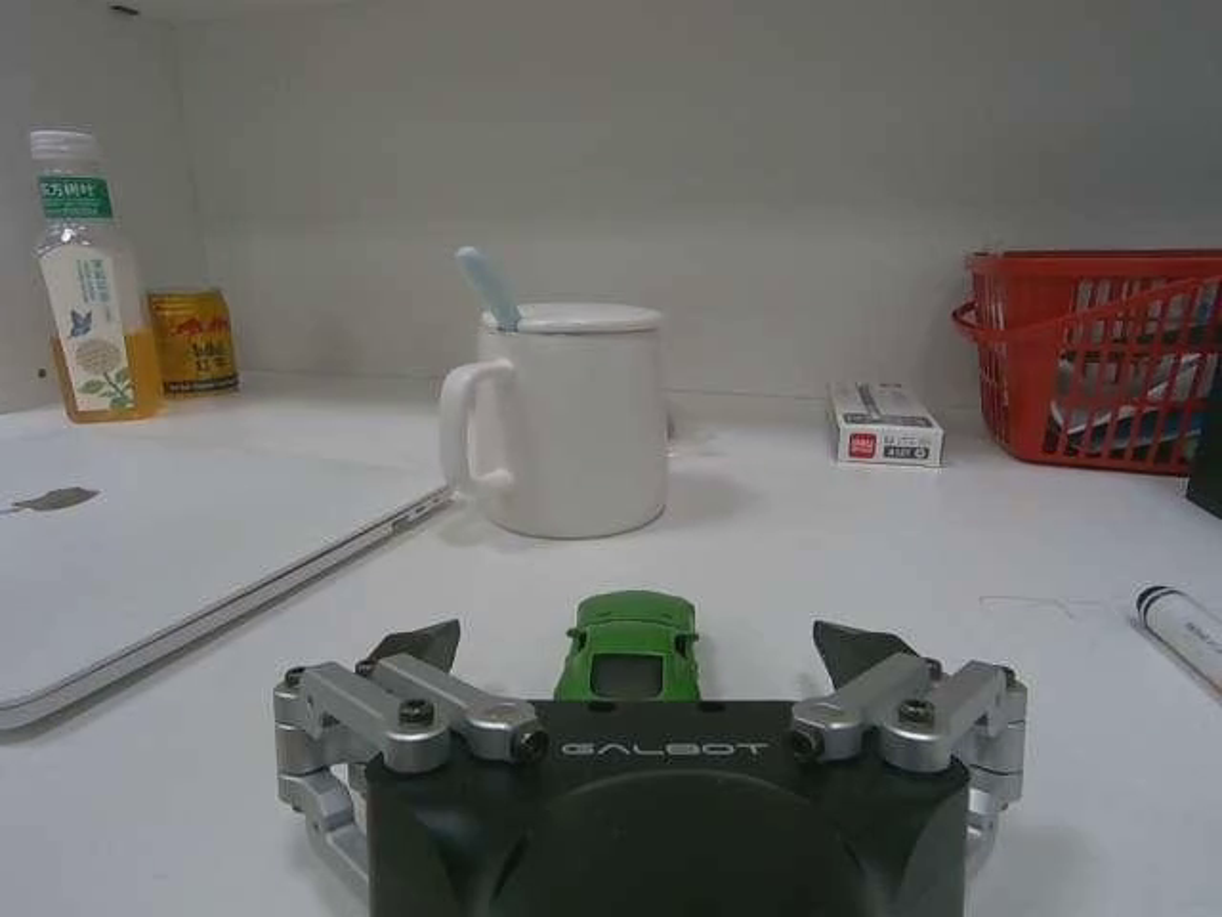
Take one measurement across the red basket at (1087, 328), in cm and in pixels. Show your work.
Physical span ≈ 11.9 cm
Endpoints: (1087, 253), (1087, 465)
Span in pixels = 465 − 253 = 212 px
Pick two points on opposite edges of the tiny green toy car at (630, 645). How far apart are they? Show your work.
Physical span ≈ 3.3 cm
Endpoints: (571, 645), (692, 645)
Span in pixels = 692 − 571 = 121 px
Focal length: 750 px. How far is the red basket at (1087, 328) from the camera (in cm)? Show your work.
Distance = focal length × physical span ÷ span in pixels = 750 × 11.9 ÷ 212 = 42.1 cm
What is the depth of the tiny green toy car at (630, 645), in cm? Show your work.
Distance = focal length × physical span ÷ span in pixels = 750 × 3.3 ÷ 121 = 20.5 cm
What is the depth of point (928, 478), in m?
0.411
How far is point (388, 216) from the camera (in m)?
0.689
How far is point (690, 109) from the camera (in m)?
0.584
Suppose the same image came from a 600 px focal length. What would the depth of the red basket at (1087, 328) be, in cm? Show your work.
Distance = focal length × physical span ÷ span in pixels = 600 × 11.9 ÷ 212 = 33.7 cm
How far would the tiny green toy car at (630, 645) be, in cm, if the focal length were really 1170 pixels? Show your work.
Distance = focal length × physical span ÷ span in pixels = 1170 × 3.3 ÷ 121 = 31.9 cm
